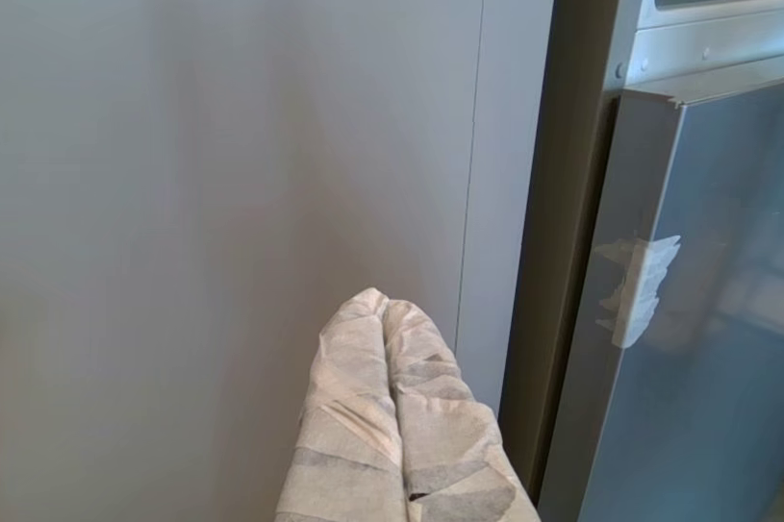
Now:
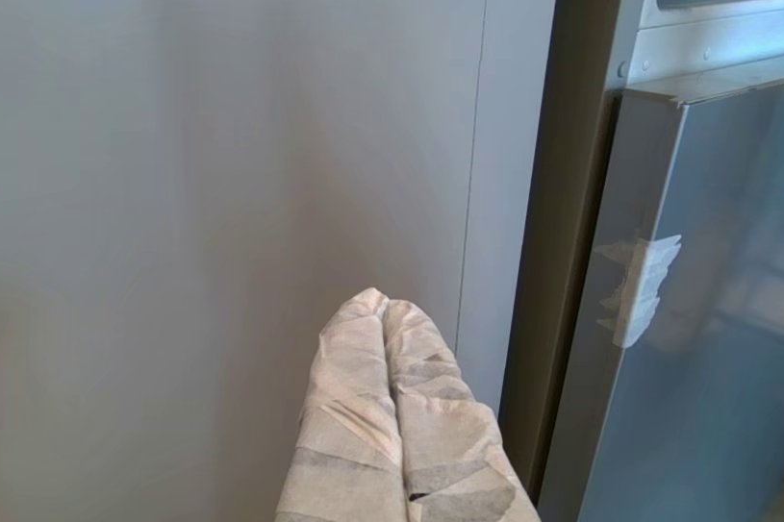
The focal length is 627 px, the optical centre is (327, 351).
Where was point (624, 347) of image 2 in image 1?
[624, 347]
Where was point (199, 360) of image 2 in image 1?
[198, 361]
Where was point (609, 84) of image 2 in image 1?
[607, 84]
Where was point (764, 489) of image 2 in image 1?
[765, 489]
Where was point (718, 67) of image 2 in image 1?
[716, 67]
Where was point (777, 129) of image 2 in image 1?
[776, 129]
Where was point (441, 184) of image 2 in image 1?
[439, 184]
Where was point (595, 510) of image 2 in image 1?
[596, 511]
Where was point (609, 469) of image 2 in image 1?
[609, 469]
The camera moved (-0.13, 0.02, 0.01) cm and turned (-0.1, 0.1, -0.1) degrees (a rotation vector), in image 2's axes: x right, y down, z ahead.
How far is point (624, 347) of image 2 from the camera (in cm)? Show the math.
Match in image 1: (624, 347)
Lens distortion: small
Without the rotation = (624, 347) rotated by (0.1, -0.1, 0.1) degrees = (623, 346)
Disparity in x = 623 - 624 = -1 px, too small to triangulate
Depth ≈ 52.1 cm
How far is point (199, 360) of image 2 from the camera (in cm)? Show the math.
Match in image 1: (198, 361)
Lens distortion: small
Without the rotation = (198, 361) rotated by (0.1, -0.1, 0.1) degrees = (197, 360)
Disparity in x = 197 - 199 = -2 px, too small to triangulate
Depth ≈ 40.1 cm
